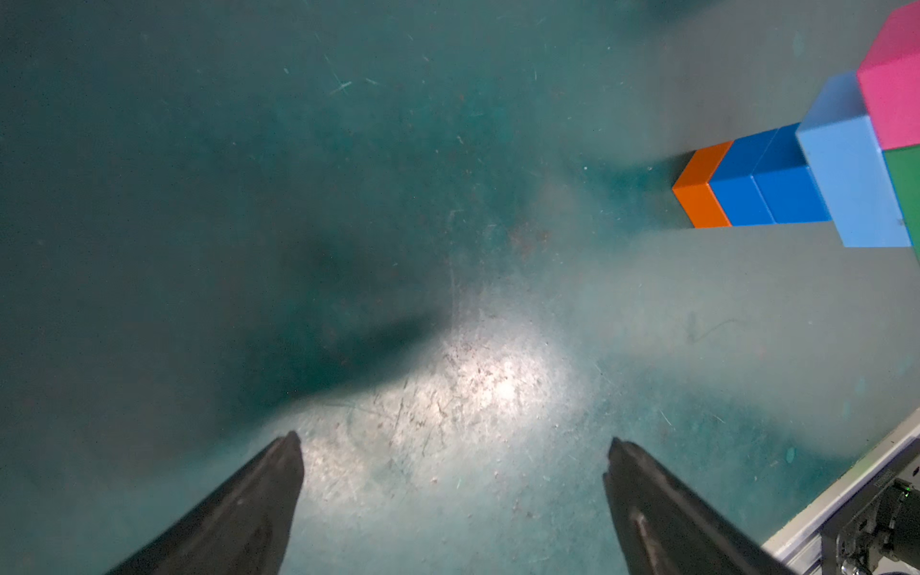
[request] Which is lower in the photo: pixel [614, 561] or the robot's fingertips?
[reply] Pixel [614, 561].
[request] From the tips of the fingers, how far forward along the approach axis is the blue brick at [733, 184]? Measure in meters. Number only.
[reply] 0.094
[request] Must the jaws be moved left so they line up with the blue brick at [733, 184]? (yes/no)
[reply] No.
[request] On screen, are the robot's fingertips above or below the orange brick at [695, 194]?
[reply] Below.
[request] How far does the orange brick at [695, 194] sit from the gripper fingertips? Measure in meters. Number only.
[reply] 0.176
